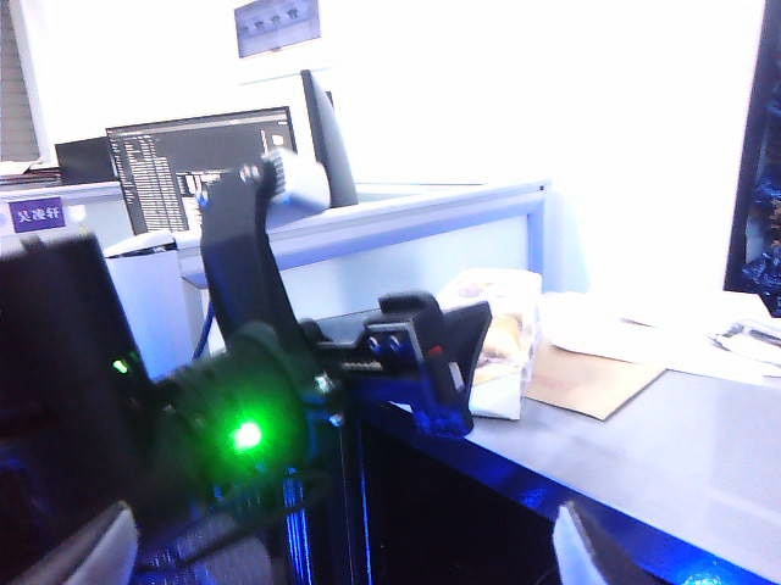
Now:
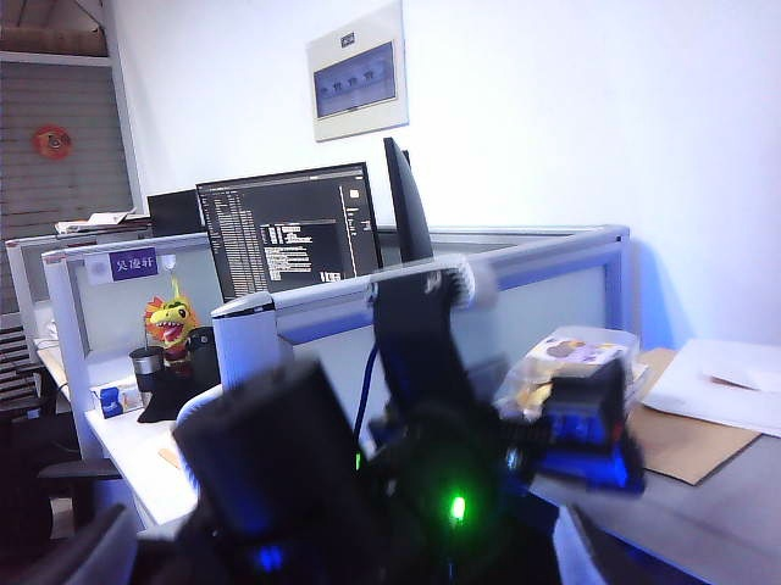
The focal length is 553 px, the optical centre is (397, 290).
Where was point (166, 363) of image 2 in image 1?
hidden
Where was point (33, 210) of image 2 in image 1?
out of view
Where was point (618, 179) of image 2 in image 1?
[543, 129]
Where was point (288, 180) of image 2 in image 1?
[206, 125]
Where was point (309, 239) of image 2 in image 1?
hidden
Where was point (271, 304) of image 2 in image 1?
[172, 243]
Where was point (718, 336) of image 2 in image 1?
[632, 285]
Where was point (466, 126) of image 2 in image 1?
[394, 71]
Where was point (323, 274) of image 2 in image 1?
hidden
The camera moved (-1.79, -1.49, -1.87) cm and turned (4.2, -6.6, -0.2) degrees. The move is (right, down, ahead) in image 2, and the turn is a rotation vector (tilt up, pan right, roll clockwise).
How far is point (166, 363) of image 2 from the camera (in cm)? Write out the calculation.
Same point in image 1: hidden, so can't triangulate
Depth ≈ 146.6 cm
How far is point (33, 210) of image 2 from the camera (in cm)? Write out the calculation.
Same point in image 1: out of view, so can't triangulate
Depth ≈ 280.0 cm
